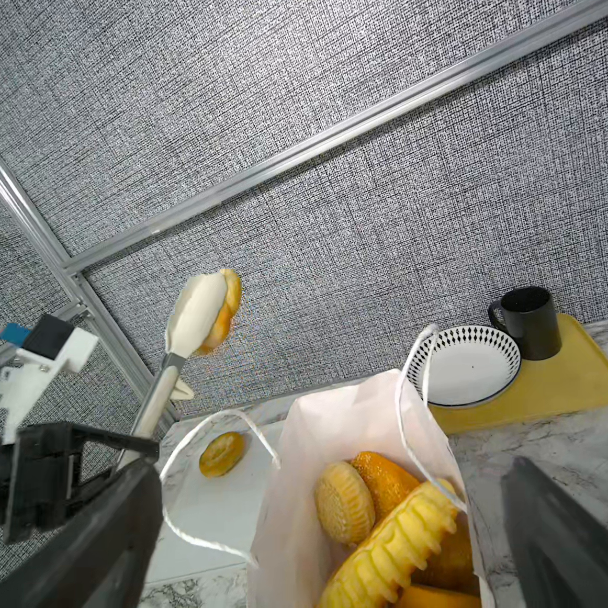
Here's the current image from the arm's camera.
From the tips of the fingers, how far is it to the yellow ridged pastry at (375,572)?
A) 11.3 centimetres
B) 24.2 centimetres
B) 24.2 centimetres
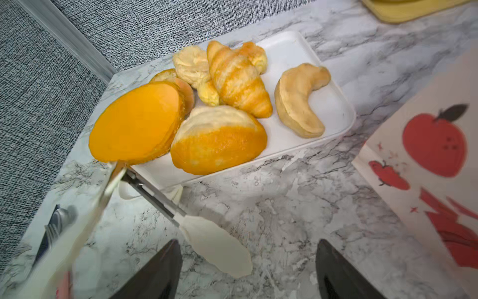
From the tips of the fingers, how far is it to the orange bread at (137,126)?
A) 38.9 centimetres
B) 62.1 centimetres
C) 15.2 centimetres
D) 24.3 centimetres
D) 24.3 centimetres
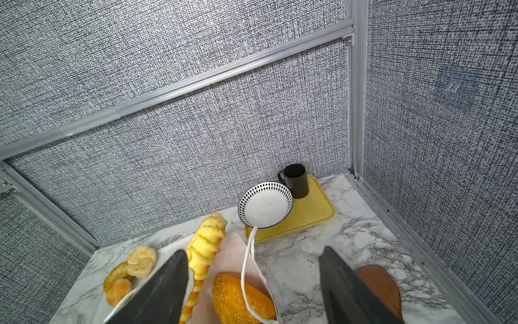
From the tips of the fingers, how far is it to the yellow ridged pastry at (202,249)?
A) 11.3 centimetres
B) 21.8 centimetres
B) 21.8 centimetres
